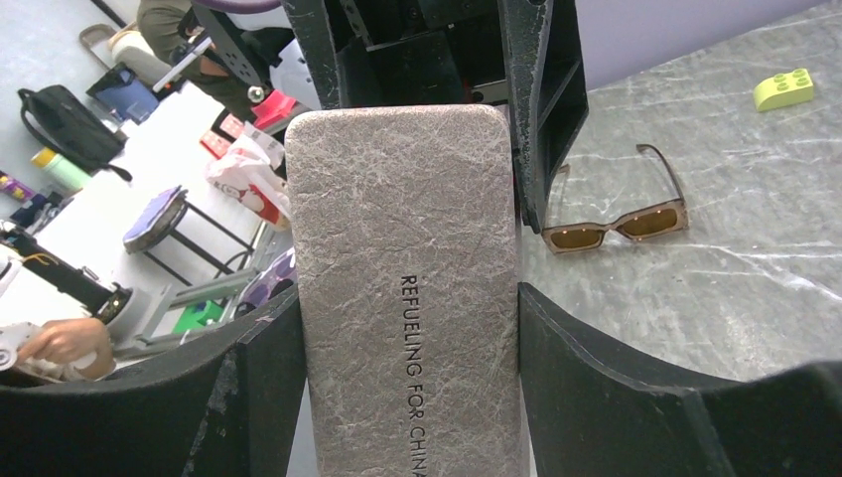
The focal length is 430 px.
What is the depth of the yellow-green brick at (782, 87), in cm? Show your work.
Real span ≈ 3.7 cm
Edges: (779, 74), (787, 107)
Span in the image = √((787 − 779)² + (107 − 74)²) = 34 px
Distance from the camera = focal length × real span / span in the image = 430 × 3.7 / 34 = 46.8 cm
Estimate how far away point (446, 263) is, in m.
0.124
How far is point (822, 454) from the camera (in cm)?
3.4
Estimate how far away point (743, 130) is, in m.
0.476
